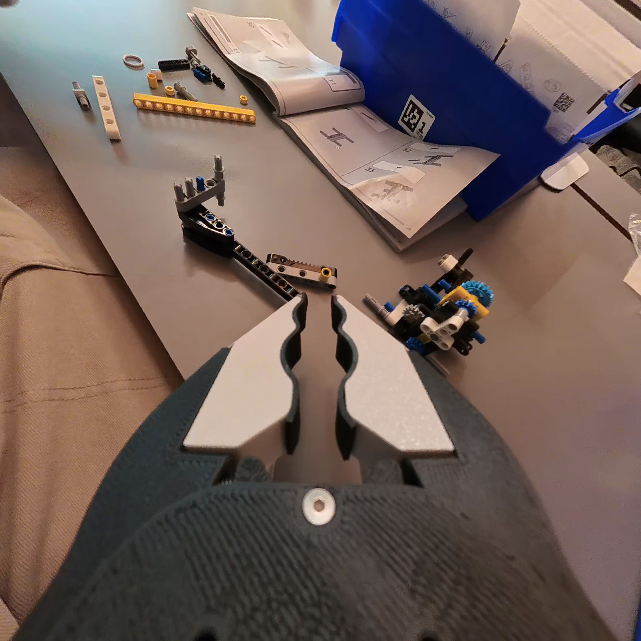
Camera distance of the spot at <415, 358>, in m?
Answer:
It's roughly 0.091 m from the lens.
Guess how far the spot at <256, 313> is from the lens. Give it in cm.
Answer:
Somewhere near 18.7 cm.
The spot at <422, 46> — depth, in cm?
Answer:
Maybe 25.8 cm.
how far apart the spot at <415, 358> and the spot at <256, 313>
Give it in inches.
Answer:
My estimate is 4.9 in.
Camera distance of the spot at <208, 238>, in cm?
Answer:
Maybe 18.8 cm.
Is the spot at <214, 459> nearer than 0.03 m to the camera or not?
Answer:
No
